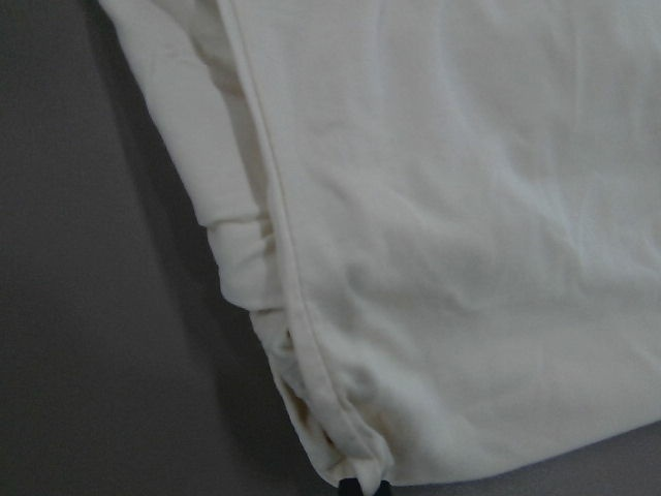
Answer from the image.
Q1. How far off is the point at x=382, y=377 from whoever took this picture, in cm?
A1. 14.5

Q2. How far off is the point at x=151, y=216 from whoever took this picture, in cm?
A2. 15.0

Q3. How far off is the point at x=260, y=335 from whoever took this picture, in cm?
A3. 13.8

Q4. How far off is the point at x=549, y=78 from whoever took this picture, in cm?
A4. 18.1

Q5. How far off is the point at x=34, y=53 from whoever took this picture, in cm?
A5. 14.2

